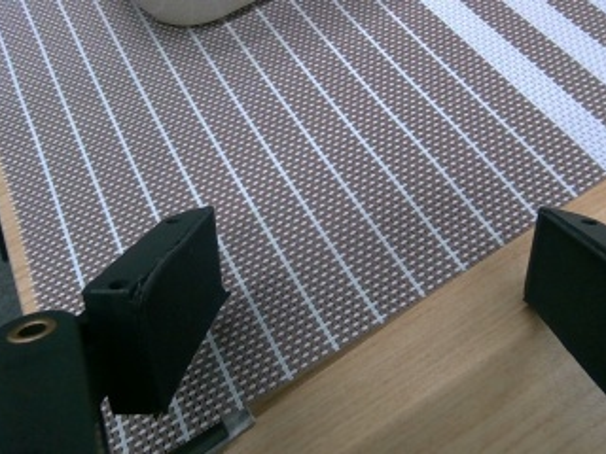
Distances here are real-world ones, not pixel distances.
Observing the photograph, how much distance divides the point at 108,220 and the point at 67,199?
17mm

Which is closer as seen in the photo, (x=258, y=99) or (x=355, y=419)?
(x=355, y=419)

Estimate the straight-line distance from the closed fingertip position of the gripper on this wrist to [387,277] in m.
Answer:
0.012

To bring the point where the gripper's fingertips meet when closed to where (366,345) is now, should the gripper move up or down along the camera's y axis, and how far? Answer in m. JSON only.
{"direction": "down", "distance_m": 0.027}

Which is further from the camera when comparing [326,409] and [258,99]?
[258,99]

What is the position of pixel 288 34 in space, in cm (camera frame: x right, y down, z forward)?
(-0.5, -6.9, 14.8)

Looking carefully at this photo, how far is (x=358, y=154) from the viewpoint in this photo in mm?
123

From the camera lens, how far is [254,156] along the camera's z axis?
129 millimetres

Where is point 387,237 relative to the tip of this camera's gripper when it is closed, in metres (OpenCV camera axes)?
(0.003, 0.001, 0.001)

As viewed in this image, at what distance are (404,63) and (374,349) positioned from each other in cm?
9.3

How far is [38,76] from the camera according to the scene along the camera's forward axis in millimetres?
160

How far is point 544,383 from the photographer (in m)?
0.090

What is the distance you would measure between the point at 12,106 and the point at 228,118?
81 millimetres

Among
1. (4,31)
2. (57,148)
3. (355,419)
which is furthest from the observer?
(4,31)

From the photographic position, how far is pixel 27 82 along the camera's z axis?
6.28 inches

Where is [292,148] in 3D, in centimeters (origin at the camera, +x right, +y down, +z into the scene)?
(-0.3, -2.4, 12.8)

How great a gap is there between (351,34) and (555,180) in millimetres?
84

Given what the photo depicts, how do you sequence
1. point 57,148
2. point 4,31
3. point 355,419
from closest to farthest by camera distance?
1. point 355,419
2. point 57,148
3. point 4,31

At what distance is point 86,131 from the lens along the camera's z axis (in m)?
0.145

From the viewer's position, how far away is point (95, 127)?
0.475 ft

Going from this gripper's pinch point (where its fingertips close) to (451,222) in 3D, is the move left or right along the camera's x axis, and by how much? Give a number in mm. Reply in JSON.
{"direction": "right", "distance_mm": 21}

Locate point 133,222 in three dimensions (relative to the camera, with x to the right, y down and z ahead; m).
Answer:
(-0.050, -0.001, 0.127)

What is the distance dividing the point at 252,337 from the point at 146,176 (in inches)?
2.46

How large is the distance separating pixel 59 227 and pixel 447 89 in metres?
0.127

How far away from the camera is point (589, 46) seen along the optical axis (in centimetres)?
12.5

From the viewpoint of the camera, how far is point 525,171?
112mm

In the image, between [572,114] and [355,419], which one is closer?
[355,419]
